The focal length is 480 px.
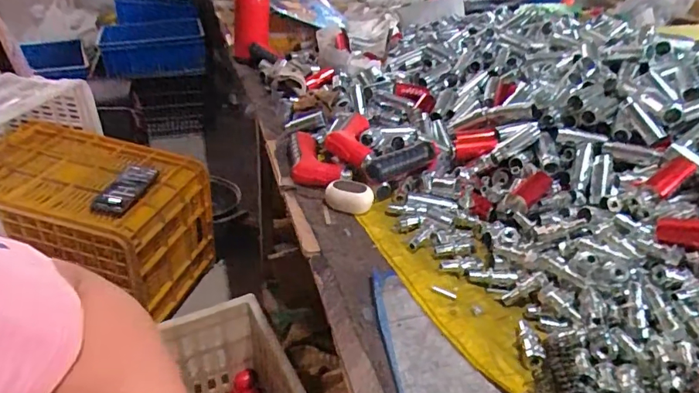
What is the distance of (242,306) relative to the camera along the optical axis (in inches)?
33.61

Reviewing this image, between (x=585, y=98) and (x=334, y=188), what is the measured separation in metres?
0.368

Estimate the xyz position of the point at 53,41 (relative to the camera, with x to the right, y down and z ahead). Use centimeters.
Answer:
(-129.8, -68.0, 208.9)

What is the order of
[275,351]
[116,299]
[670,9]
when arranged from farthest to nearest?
[670,9], [275,351], [116,299]

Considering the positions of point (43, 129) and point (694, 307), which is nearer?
point (694, 307)

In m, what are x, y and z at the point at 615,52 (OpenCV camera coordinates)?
(0.418, -0.226, 0.750)

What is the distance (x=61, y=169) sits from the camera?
1082mm

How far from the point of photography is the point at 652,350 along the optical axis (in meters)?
0.435

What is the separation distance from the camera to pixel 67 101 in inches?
46.30

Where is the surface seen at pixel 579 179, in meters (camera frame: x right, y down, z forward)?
(0.311, -0.024, 0.643)

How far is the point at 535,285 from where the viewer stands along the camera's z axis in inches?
20.12

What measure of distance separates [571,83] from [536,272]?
0.354 meters

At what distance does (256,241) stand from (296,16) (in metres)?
0.625

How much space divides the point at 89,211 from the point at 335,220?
1.979ft

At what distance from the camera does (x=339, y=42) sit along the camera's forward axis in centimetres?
97.7

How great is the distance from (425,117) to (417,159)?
0.130 meters

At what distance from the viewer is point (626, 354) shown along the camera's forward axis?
1.428ft

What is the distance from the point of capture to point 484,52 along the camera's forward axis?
2.970ft

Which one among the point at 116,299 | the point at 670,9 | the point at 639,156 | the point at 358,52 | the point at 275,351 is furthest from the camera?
the point at 670,9

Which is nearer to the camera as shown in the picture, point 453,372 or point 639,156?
point 453,372

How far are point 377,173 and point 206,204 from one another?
69.1cm

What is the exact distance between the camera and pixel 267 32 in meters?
1.161

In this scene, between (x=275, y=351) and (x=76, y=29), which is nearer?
(x=275, y=351)
